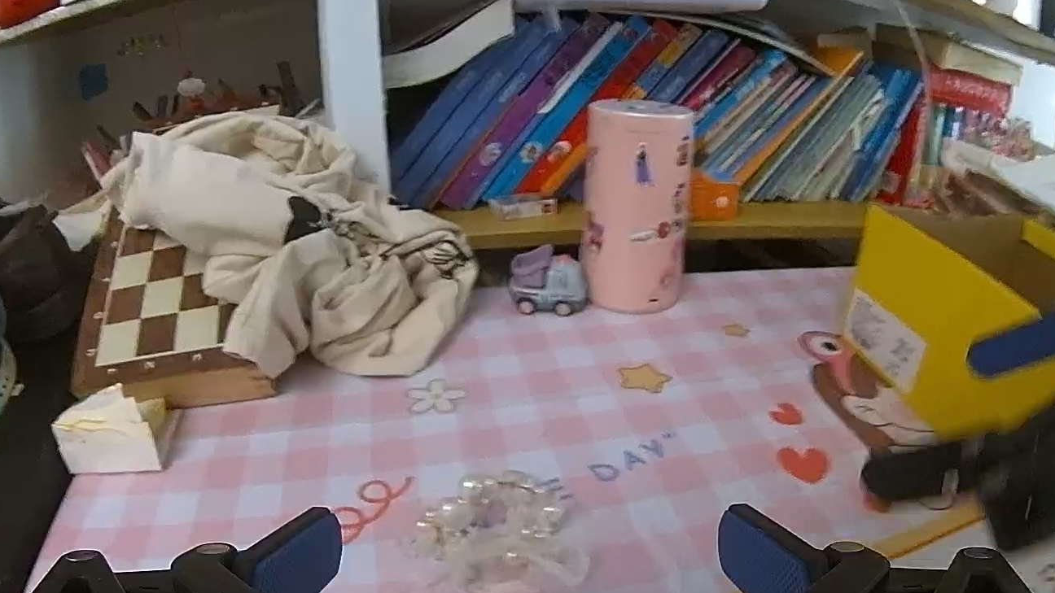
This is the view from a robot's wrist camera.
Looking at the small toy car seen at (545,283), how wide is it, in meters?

0.060 meters

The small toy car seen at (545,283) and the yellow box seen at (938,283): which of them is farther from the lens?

The small toy car

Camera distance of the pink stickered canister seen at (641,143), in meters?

0.420 meters

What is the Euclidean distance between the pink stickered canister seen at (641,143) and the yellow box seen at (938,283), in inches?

9.3 inches

